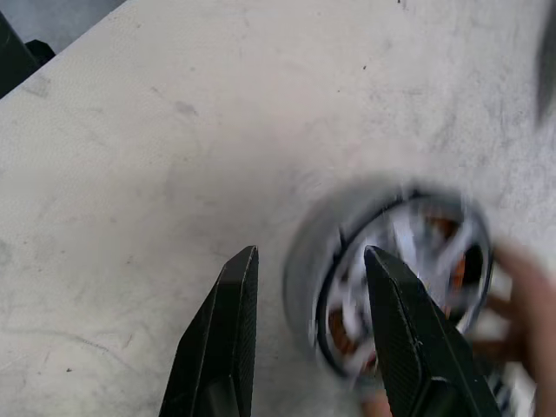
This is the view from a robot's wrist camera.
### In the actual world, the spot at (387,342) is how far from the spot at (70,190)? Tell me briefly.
Looks like 10.2 cm.

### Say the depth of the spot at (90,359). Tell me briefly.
11.9 cm, roughly.

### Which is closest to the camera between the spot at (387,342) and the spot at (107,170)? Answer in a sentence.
The spot at (387,342) sits closer.

